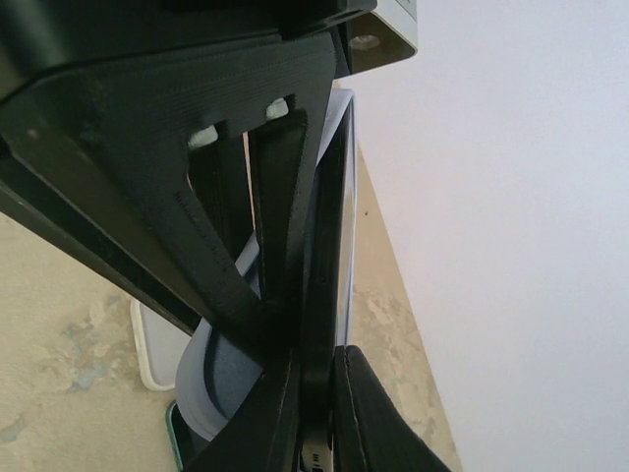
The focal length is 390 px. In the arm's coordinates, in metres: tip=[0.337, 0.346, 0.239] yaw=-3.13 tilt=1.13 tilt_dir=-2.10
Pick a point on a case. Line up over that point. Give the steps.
Case: pixel (221, 383)
Where the gripper would land: (52, 390)
Gap right in the picture ≈ -0.020 m (as if seen from straight overhead; perspective puts the point's pixel right of the landing spot)
Gap up in the picture ≈ -0.004 m
Picture right, in the arm's axes = (cos(yaw), sin(yaw)) = (cos(-3.13), sin(-3.13)) = (-1.000, -0.012)
Picture up, in the arm's axes = (-sin(yaw), cos(yaw)) = (0.012, -1.000)
Move = gap right * picture right + gap up * picture up = -0.020 * (-1.000, -0.012) + (-0.004) * (0.012, -1.000) = (0.020, 0.004) m
New position = tip + move = (0.337, 0.346) + (0.020, 0.004) = (0.357, 0.350) m
Distance to move = sqrt(0.020^2 + 0.004^2) = 0.02040 m
Already lined up (within 0.02 m)? 0.02040 >= 0.02, so no
